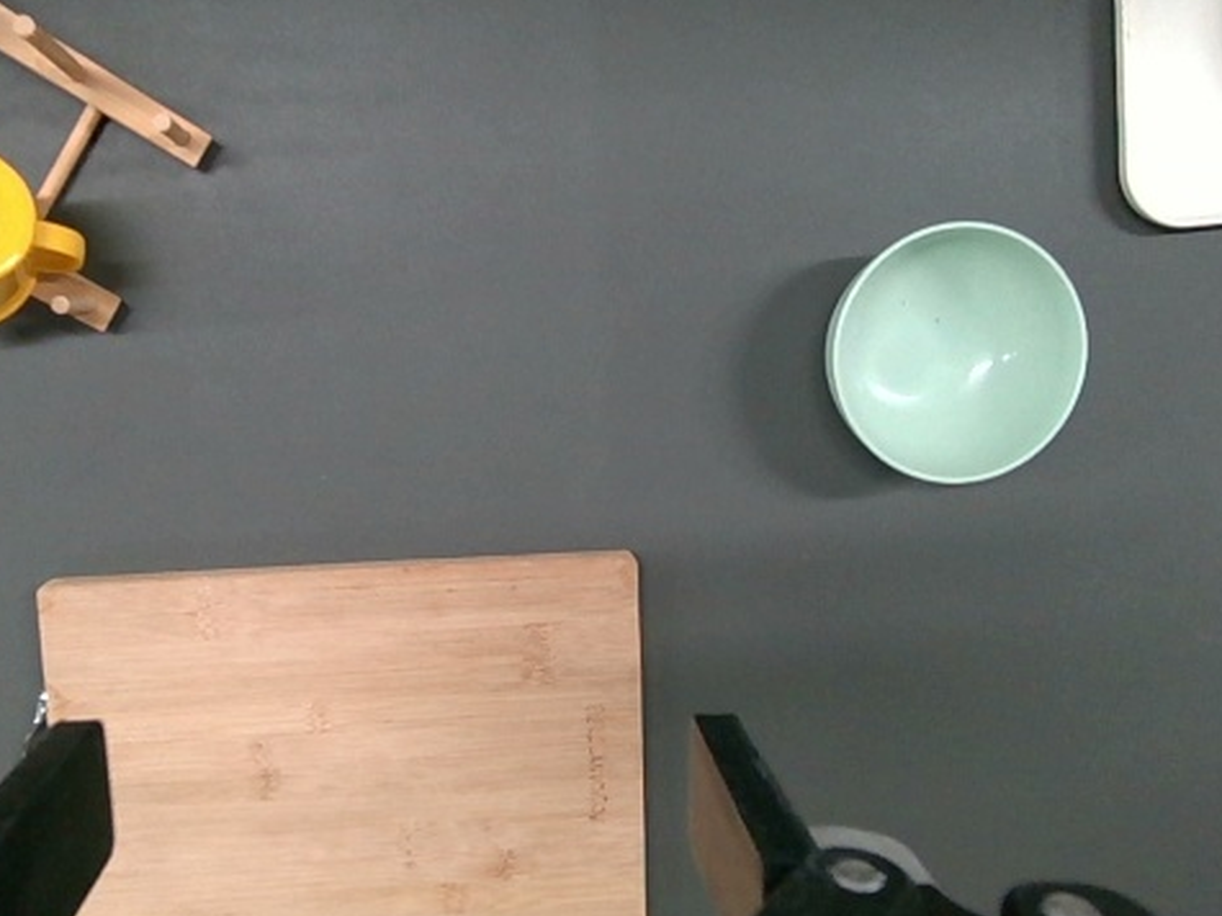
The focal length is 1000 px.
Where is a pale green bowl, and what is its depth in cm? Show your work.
Location: (958, 335)
Edge pixels: (866, 445), (1050, 261)
Size in pixels = √((1050 − 866)² + (445 − 261)²) = 260 px
True size ≈ 13.0 cm
Depth = focal length × true size / size in pixels = 1000 × 13.0 / 260 = 50.0 cm
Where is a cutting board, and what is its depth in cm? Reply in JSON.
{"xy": [374, 765], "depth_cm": 56.1}
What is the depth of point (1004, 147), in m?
0.56
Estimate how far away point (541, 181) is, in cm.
54.8
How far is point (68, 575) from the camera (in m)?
0.56
